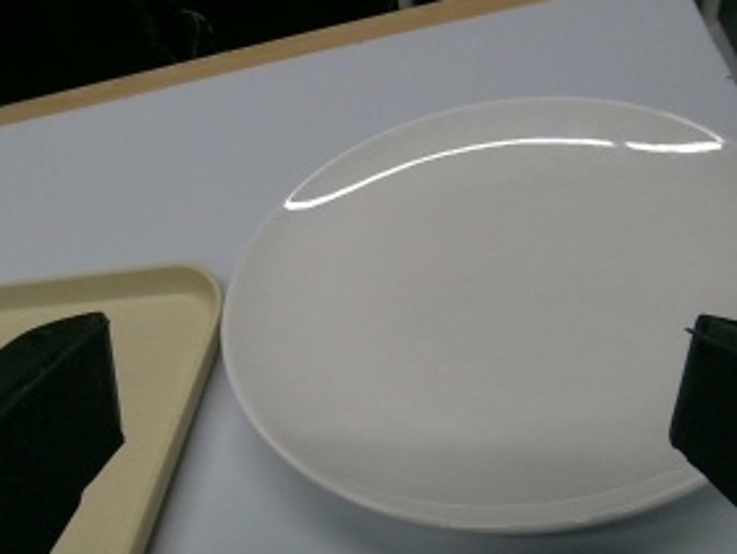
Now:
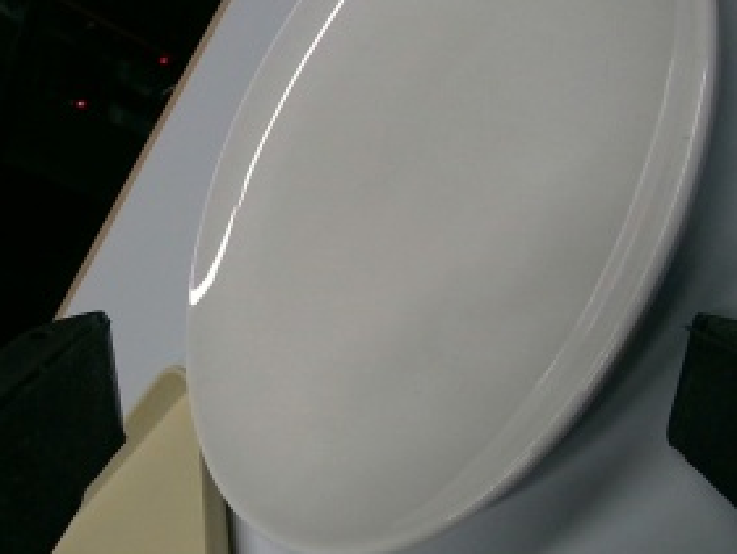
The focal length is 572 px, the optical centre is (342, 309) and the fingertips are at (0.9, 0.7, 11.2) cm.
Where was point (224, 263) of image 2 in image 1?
[333, 204]
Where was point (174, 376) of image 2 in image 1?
[195, 273]
